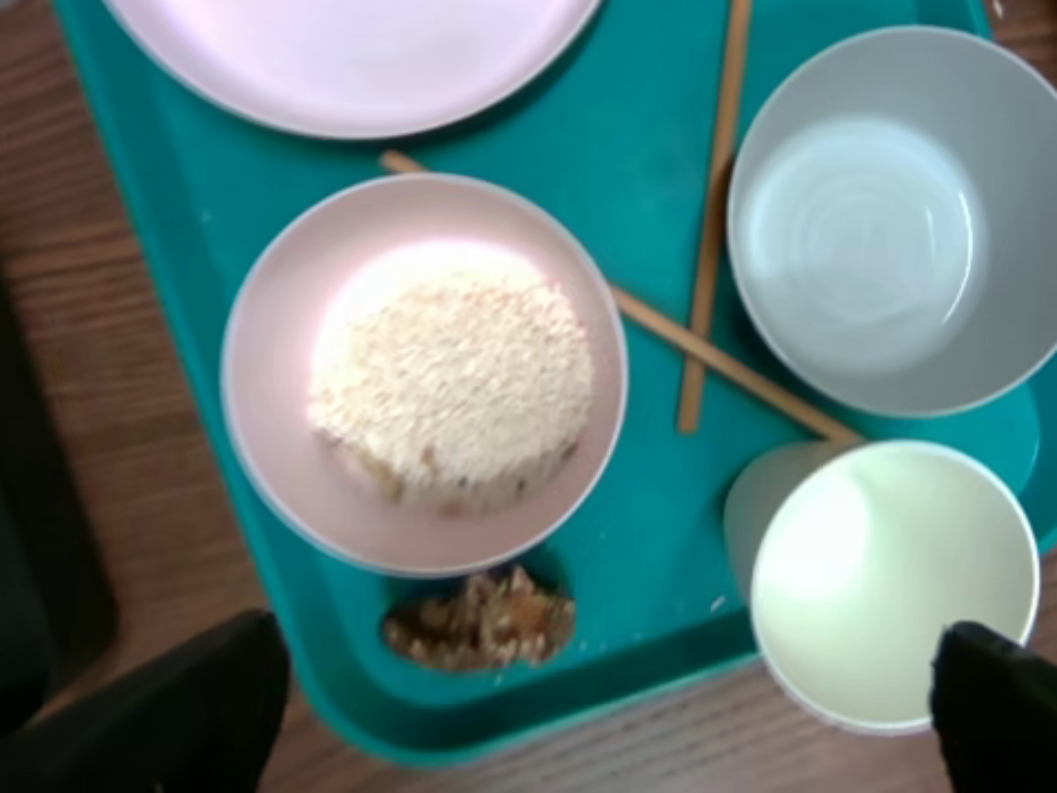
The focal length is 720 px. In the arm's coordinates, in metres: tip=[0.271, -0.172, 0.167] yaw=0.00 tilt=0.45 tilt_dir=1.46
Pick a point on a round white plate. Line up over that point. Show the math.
Round white plate: at (327, 63)
Going straight down, the gripper lands at: (585, 503)
Offset right in the picture: about -0.091 m
Offset up in the picture: about 0.147 m
Picture right, in the arm's axes = (cos(yaw), sin(yaw)) = (cos(0.00), sin(0.00)) = (1.000, 0.000)
Picture up, in the arm's axes = (-sin(yaw), cos(yaw)) = (0.000, 1.000)
Move = offset right * picture right + offset up * picture up = -0.091 * (1.000, 0.000) + 0.147 * (0.000, 1.000) = (-0.091, 0.147) m
Goal = tip + move = (0.271, -0.172) + (-0.091, 0.147) = (0.180, -0.025) m
Length of the move = sqrt((-0.091)^2 + 0.147^2) = 0.173 m
Already lined up (within 0.02 m)? 0.173 >= 0.02, so no
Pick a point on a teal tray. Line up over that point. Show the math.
Teal tray: at (594, 145)
Going straight down, the gripper lands at: (585, 503)
Offset right in the picture: about 0.002 m
Offset up in the picture: about 0.122 m
Picture right, in the arm's axes = (cos(yaw), sin(yaw)) = (cos(0.00), sin(0.00)) = (1.000, 0.000)
Picture up, in the arm's axes = (-sin(yaw), cos(yaw)) = (0.000, 1.000)
Move = offset right * picture right + offset up * picture up = 0.002 * (1.000, 0.000) + 0.122 * (0.000, 1.000) = (0.002, 0.122) m
Goal = tip + move = (0.271, -0.172) + (0.002, 0.122) = (0.273, -0.050) m
Length of the move = sqrt(0.002^2 + 0.122^2) = 0.122 m
Already lined up (within 0.02 m)? 0.122 >= 0.02, so no
